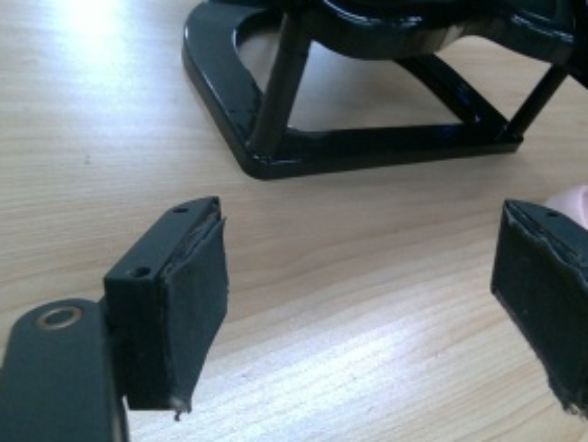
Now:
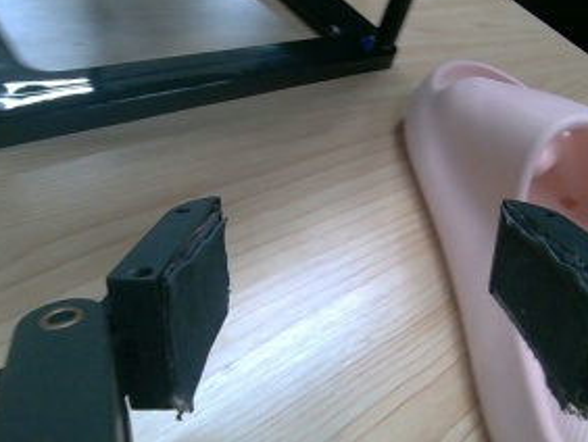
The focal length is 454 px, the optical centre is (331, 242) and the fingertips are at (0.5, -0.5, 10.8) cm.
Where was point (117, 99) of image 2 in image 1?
[344, 154]
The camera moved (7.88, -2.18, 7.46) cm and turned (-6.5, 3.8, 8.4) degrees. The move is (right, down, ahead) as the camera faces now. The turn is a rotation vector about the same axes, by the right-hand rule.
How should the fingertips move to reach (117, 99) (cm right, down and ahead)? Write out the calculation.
Same point in image 1: (344, 154)
Lens distortion: small
With the camera's turn undone = (344, 154) rotated by (6.5, -3.8, -8.4) degrees = (297, 100)
Disparity in x = 297 - 117 = 180 px
Pixels from centre = 297 - 331 = -34 px
Depth = (focal length × move right - pixels from centre × move ahead) / disparity = (454 × 7.88 - (-34) × 7.46) / 180 = (3577.52 - (-253.64)) / 180 = 3831.16 / 180 = 21.3 cm
Right of the camera = (x - centre x) × depth / focal length = (117 - 331) × 21.3 / 454 = -10.0 cm
Down from the camera = (y - centre y) × depth / focal length = (99 - 242) × 21.3 / 454 = -6.7 cm
From the fingertips = (right, down, depth) - fingertips = (-10.0, -6.7, 21.3) - (0.5, -0.5, 10.8) = (-10.5, -6.2, 10.5) cm
Is that point where the fingertips would close? no
